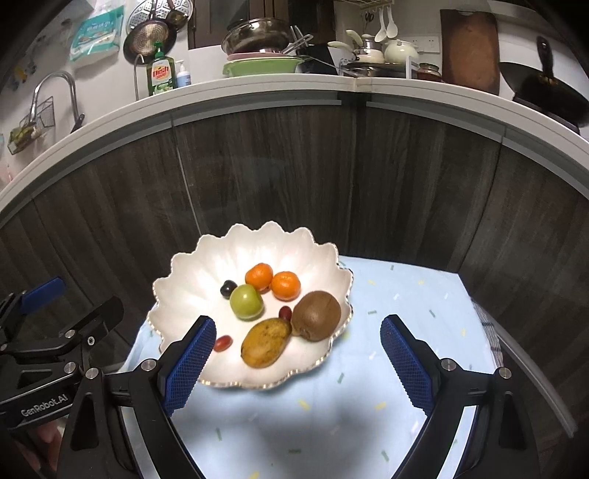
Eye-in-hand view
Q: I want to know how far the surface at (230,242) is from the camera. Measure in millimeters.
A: 388 millimeters.
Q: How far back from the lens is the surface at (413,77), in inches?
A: 23.3 inches.
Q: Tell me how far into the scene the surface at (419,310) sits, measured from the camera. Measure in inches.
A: 12.4 inches.
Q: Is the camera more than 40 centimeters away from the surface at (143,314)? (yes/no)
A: Yes.
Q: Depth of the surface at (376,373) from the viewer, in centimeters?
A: 24.8 centimeters.
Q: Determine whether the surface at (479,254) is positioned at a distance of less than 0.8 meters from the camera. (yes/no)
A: Yes.
